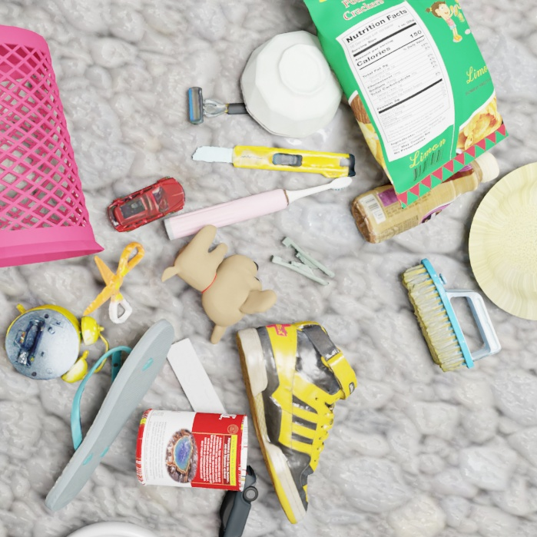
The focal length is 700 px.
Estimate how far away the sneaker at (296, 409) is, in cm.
82.2
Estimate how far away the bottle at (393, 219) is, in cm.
80.5
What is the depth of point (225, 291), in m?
0.74
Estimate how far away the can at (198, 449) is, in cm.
81.1
